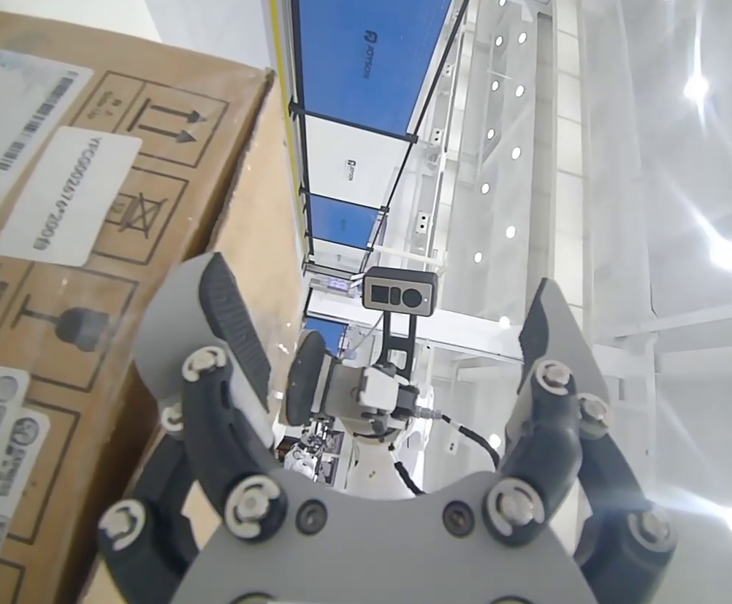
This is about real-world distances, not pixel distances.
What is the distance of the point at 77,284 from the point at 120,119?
6.1cm

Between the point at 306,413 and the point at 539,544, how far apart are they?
0.230m

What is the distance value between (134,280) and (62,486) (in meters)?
0.055

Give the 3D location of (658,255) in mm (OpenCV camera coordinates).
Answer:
(3307, -514, 3667)

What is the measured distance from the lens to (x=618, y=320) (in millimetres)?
4134

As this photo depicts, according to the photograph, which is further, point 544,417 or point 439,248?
point 439,248

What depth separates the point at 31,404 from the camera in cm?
9.2

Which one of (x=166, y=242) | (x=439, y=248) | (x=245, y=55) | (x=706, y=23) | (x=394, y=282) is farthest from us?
(x=439, y=248)

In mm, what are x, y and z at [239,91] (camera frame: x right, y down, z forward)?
(-49, -81, 128)

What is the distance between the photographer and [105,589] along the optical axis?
0.319ft

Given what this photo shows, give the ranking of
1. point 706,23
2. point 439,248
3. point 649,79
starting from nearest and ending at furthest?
point 706,23 → point 649,79 → point 439,248

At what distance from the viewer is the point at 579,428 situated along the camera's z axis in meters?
0.078

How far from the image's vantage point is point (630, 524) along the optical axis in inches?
2.42

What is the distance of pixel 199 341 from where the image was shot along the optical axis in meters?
0.091

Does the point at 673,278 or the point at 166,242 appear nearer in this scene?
the point at 166,242

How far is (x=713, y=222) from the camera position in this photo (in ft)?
10.114

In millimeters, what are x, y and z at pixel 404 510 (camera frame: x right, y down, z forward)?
(7, 38, 65)

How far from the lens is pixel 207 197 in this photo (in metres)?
0.115

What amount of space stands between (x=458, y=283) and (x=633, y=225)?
109.14 inches

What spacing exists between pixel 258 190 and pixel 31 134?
0.077 meters

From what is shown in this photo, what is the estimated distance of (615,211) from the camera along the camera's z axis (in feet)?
13.583

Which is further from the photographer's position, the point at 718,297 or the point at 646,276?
the point at 646,276

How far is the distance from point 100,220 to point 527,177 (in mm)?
6014
